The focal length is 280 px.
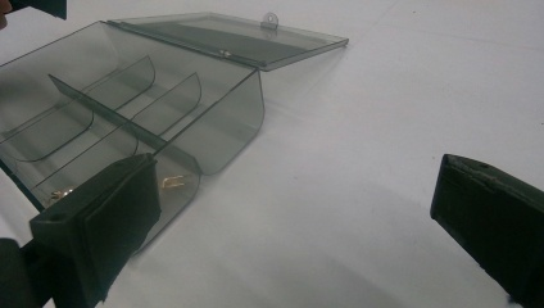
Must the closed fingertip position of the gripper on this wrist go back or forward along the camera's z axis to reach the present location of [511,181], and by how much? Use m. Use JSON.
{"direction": "back", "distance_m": 0.045}

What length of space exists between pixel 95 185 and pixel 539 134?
0.734 feet

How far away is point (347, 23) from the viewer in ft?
0.927

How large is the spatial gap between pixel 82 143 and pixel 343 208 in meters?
0.186

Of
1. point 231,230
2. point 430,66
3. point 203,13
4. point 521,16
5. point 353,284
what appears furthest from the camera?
point 203,13

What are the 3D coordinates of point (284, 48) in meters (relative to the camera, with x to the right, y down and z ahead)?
(0.012, -0.098, 0.259)

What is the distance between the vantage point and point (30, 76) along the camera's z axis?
219mm

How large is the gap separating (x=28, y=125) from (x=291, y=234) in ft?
0.760

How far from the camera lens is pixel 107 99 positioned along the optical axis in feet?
0.768

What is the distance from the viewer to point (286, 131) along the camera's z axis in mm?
187

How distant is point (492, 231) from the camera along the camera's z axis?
0.223ft

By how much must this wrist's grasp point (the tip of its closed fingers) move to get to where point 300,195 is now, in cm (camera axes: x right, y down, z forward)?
(0.7, 1.6, 4.0)

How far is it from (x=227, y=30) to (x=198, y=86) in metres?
0.124

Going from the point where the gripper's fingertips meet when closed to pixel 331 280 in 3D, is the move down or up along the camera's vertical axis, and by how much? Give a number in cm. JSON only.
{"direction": "down", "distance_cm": 4.9}

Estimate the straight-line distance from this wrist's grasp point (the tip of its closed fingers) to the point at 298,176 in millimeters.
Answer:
50

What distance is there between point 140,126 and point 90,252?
0.144 metres

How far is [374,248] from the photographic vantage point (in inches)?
5.10

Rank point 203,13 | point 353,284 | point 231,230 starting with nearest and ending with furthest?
point 353,284
point 231,230
point 203,13

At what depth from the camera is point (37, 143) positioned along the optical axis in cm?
20.5

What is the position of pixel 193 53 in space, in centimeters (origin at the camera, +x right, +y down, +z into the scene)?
(-5.3, -6.8, 18.8)

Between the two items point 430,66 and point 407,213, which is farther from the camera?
point 430,66

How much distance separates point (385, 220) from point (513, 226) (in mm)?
77

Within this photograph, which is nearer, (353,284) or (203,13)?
(353,284)

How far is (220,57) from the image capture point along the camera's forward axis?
17.3 centimetres

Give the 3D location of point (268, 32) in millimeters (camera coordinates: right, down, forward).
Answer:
(-3, -124, 286)

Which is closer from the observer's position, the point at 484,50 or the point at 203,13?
the point at 484,50

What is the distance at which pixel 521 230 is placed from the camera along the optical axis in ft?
0.202
